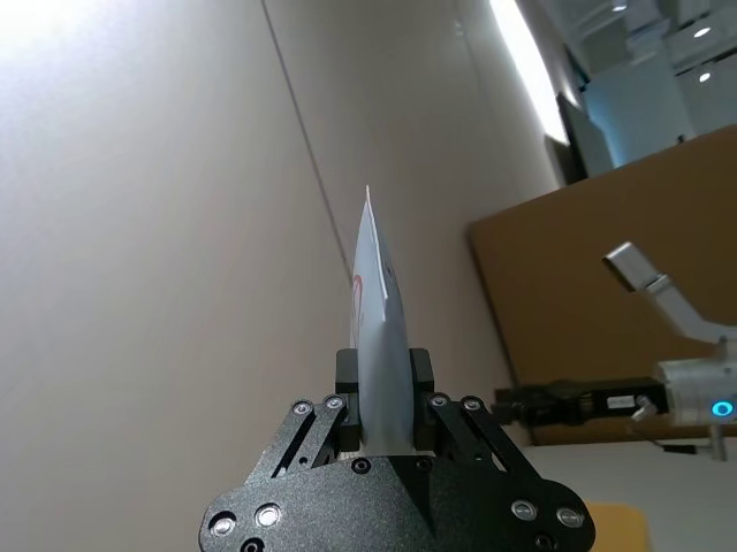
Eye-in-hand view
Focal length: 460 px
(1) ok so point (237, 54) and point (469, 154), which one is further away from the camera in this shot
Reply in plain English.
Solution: Point (469, 154) is more distant.
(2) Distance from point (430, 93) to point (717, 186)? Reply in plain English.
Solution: Estimated: 634 mm.
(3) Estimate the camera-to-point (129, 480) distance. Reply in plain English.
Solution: Point (129, 480) sits about 366 mm away.
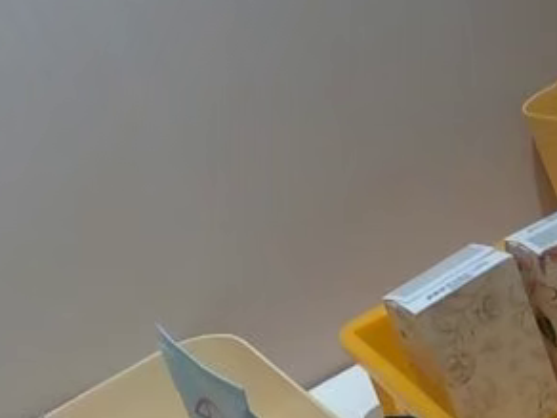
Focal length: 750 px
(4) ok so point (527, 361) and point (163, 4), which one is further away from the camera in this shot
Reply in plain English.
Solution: Point (163, 4) is more distant.
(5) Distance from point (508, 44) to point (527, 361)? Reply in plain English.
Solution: Estimated: 241 mm.
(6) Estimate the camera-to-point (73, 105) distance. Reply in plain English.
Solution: Point (73, 105) sits about 455 mm away.
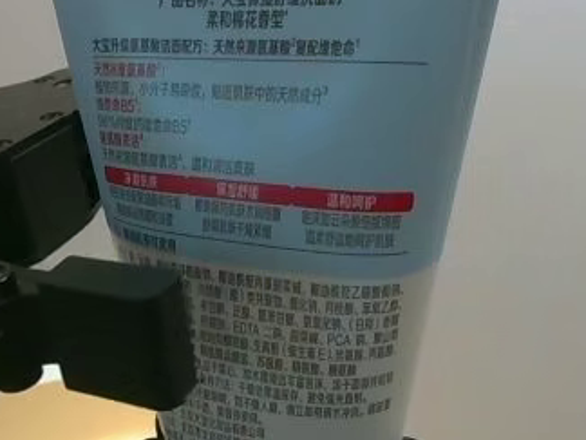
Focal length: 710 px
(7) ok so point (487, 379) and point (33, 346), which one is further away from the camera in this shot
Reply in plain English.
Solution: Point (487, 379) is more distant.
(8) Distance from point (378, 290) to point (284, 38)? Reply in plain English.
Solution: Estimated: 40 mm.
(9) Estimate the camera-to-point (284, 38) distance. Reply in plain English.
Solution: Point (284, 38) sits about 95 mm away.
